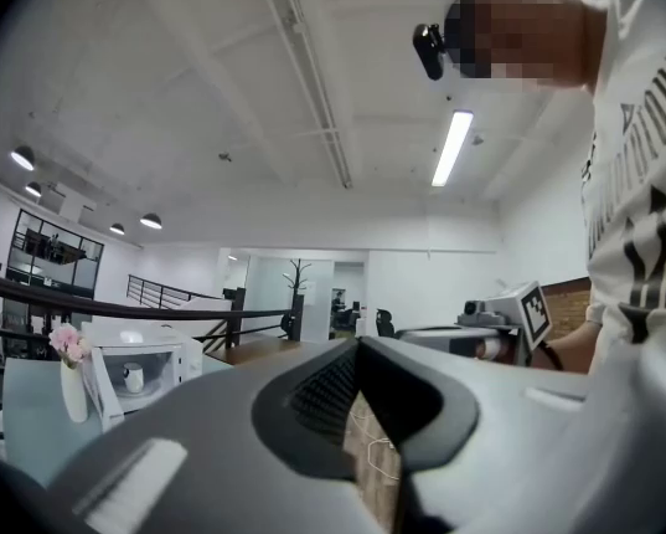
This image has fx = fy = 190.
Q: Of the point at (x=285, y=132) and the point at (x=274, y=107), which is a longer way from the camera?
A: The point at (x=285, y=132) is the more distant one.
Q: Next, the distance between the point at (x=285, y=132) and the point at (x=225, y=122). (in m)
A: I'd say 1.03 meters.
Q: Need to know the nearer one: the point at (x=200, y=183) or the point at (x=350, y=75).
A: The point at (x=350, y=75) is closest.
